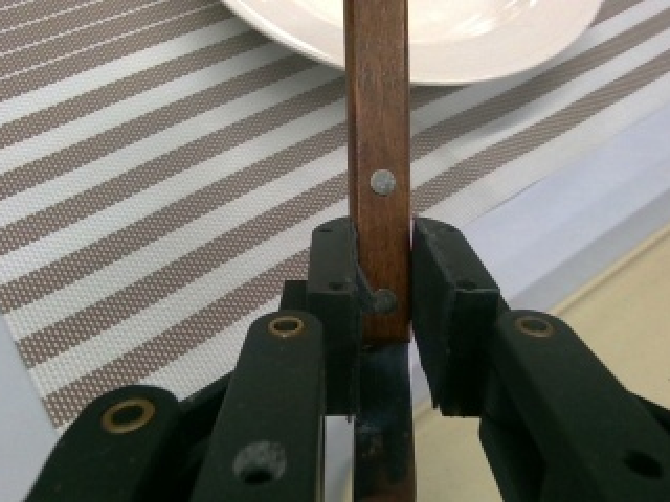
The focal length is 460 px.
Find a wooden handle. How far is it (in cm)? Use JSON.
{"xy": [375, 137], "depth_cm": 9.9}
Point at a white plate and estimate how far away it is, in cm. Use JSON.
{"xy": [476, 38], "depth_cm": 21.0}
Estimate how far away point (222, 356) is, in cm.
16.7
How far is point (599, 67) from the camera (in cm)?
24.5
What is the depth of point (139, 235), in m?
0.180
